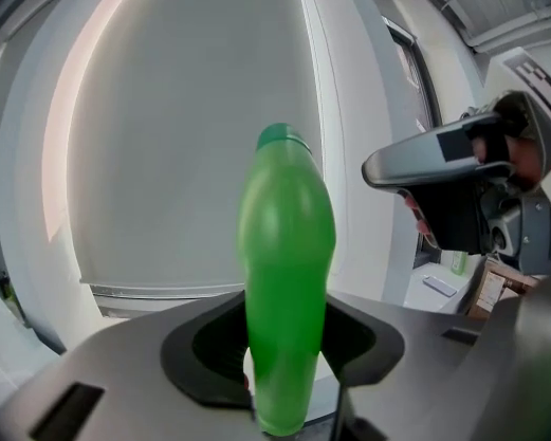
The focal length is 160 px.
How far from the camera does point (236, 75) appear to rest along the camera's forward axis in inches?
12.25

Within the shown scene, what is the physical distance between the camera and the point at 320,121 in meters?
0.379

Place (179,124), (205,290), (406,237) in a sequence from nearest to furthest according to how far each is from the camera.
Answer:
(406,237) → (179,124) → (205,290)

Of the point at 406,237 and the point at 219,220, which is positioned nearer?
the point at 406,237

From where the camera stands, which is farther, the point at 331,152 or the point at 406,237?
the point at 331,152

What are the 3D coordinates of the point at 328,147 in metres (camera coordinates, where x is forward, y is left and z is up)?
(0.380, -0.138, 0.190)

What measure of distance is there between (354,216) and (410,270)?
0.173 m

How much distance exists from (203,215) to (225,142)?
0.177m

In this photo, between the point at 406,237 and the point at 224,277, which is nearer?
the point at 406,237

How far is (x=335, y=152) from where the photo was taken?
361 millimetres

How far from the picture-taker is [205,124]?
0.319 meters

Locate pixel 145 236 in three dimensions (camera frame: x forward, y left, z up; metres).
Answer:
(0.324, 0.313, -0.041)

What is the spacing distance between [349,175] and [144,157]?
0.477 metres

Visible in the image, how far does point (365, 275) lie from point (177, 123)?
55.3 centimetres

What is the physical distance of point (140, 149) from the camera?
0.953 ft

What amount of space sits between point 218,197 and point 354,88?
39.2 centimetres

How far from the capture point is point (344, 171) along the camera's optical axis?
1.129ft

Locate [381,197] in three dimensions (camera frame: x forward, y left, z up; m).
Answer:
(0.260, -0.195, 0.042)

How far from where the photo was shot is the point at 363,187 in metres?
0.298

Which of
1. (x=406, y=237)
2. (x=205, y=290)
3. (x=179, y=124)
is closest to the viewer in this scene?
(x=406, y=237)

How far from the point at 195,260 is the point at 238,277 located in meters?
0.115

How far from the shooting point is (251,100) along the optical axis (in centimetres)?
33.2

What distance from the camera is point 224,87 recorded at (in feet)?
1.022
